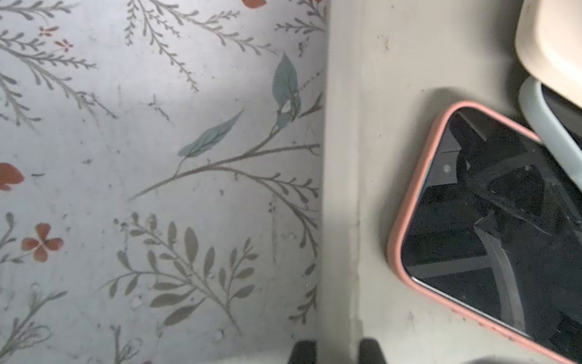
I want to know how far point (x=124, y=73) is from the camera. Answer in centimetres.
Approx. 14.4cm.
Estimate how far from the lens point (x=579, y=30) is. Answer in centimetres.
Approx. 11.8cm.
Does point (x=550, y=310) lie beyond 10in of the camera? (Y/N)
N.
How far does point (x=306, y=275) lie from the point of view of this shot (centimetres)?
Approx. 14.0cm.
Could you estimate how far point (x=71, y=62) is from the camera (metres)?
Approx. 0.144m.
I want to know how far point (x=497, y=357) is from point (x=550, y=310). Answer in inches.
Approx. 1.0in.
